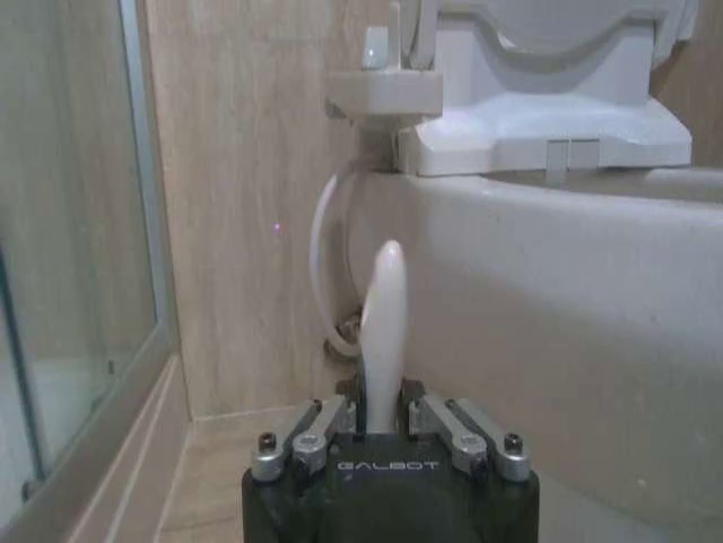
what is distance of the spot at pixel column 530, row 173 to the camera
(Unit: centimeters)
About 45.6 cm.
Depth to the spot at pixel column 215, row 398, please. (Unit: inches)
That's 29.7 in.
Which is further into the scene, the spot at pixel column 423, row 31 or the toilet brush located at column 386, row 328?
Farther: the spot at pixel column 423, row 31
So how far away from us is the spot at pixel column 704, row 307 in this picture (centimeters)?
I'd estimate 19.5 cm.
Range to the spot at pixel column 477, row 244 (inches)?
About 12.7 in from the camera.
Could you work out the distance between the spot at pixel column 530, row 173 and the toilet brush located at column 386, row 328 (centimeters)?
Looks like 36.2 cm.
